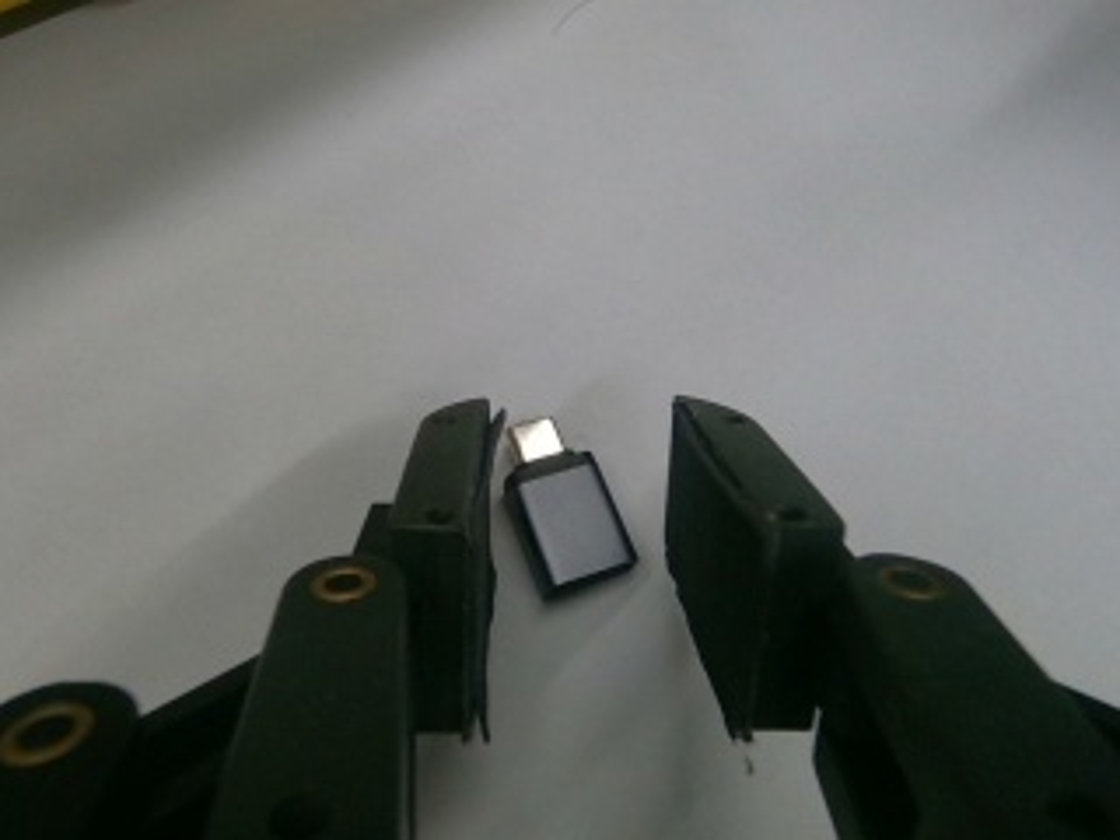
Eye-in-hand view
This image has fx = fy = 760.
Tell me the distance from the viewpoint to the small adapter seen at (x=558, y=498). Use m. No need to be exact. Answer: It's about 0.11 m away.
